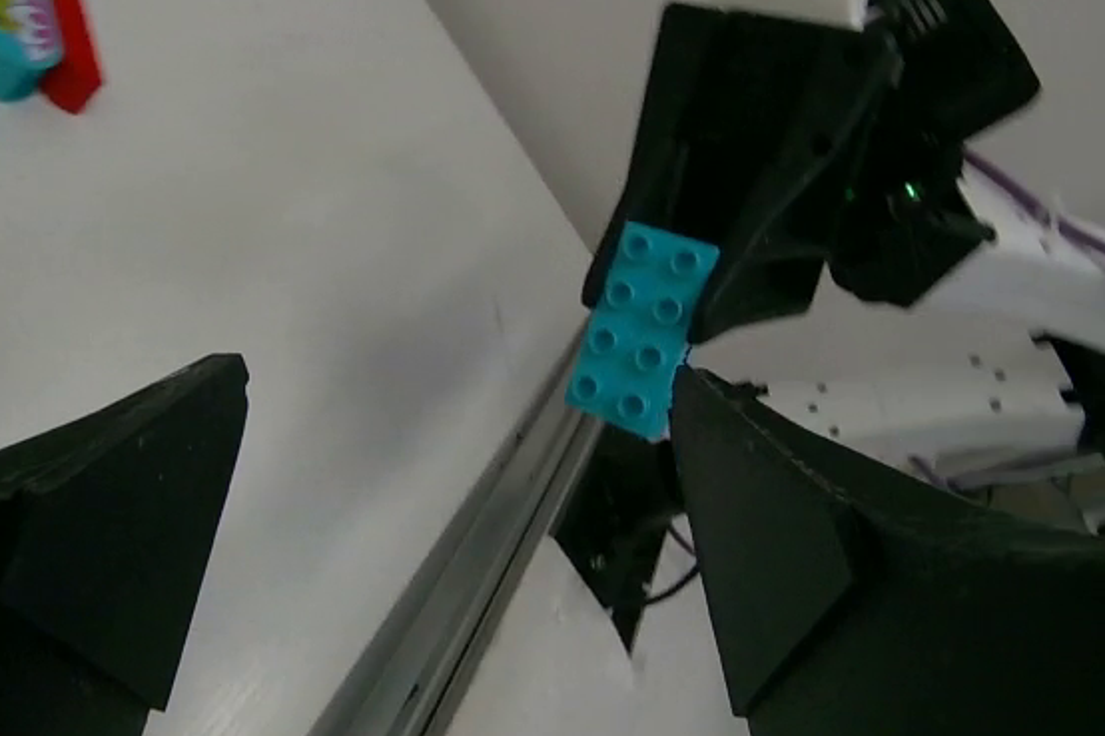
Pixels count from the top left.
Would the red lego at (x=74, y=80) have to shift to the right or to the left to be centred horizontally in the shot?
Right

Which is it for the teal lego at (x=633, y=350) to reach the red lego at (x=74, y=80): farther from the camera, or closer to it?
Farther

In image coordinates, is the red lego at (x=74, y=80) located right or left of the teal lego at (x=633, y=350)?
Left

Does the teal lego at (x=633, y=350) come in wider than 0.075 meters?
No

